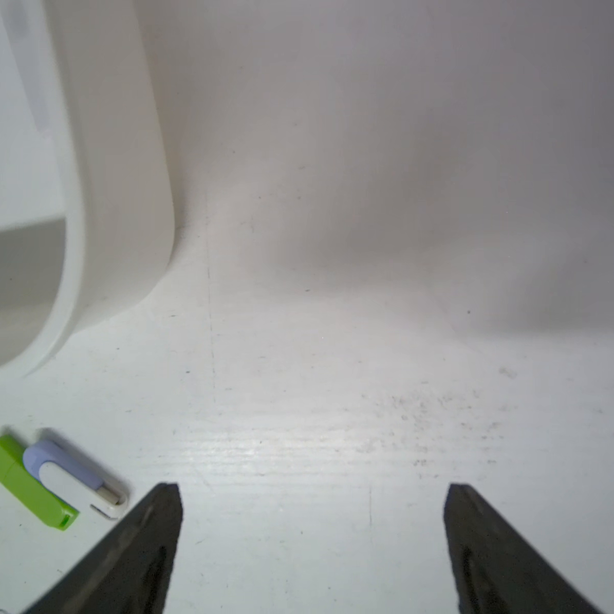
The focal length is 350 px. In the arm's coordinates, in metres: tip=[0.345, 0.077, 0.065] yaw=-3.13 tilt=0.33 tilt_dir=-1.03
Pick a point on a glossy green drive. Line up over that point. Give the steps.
Glossy green drive: at (2, 459)
Where the gripper would land: (326, 403)
Offset right in the image ≈ -0.173 m
Offset up in the image ≈ -0.042 m
Image right, in the arm's axes = (cos(yaw), sin(yaw)) = (cos(-3.13), sin(-3.13)) = (-1.000, -0.012)
Image up, in the arm's axes = (-sin(yaw), cos(yaw)) = (0.012, -1.000)
Move = offset right · image right + offset up · image up = -0.173 · (-1.000, -0.012) + (-0.042) · (0.012, -1.000) = (0.172, 0.044) m
Target = tip + move = (0.345, 0.077) + (0.172, 0.044) = (0.517, 0.121) m
Length of the move = √(0.172² + 0.044²) = 0.178 m
Lined up already (within 0.02 m)? 0.178 ≥ 0.02, so no
